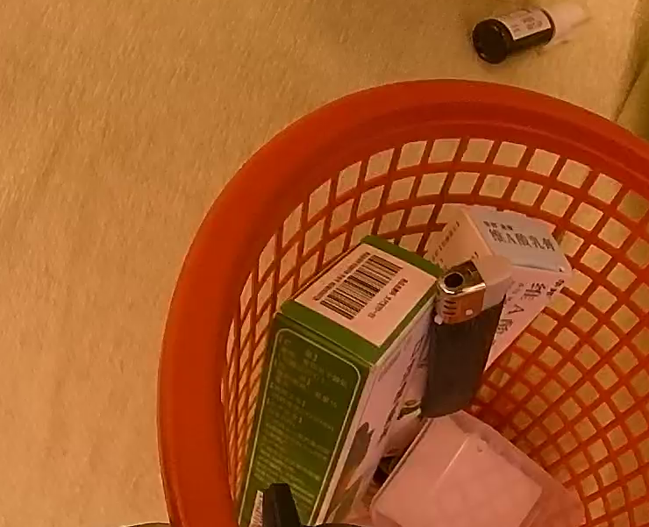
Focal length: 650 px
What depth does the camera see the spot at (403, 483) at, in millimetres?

203

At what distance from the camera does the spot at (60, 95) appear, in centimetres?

20.4

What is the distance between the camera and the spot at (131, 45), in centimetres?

21.2

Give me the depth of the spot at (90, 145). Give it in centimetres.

20.8

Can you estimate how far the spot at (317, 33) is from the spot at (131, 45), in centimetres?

7.0

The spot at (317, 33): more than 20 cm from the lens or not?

yep

